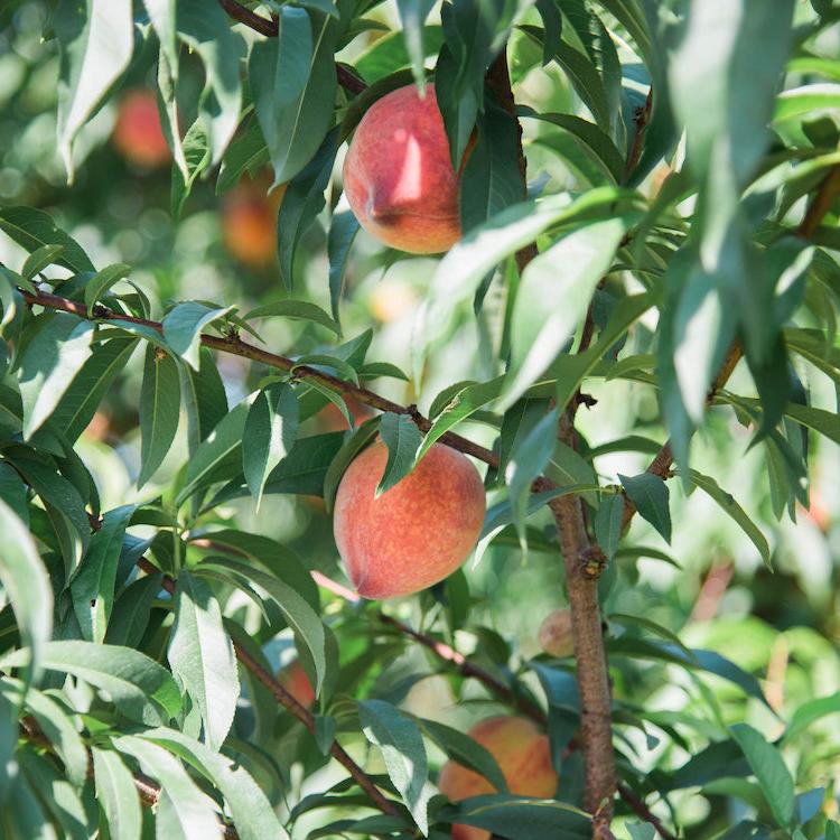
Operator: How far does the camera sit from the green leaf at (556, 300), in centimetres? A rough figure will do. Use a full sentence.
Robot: The distance from the camera to the green leaf at (556, 300) is 61 centimetres.
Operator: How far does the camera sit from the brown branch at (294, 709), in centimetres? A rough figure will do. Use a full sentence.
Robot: The distance from the camera to the brown branch at (294, 709) is 89 centimetres.
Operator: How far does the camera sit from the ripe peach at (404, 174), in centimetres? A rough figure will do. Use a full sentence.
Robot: The distance from the camera to the ripe peach at (404, 174) is 81 centimetres.
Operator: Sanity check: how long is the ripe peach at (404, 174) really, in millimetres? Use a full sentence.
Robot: The real-world length of the ripe peach at (404, 174) comes to approximately 76 millimetres.
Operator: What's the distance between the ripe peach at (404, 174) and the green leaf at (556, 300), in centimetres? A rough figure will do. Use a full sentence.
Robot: The real-world distance between the ripe peach at (404, 174) and the green leaf at (556, 300) is approximately 22 centimetres.
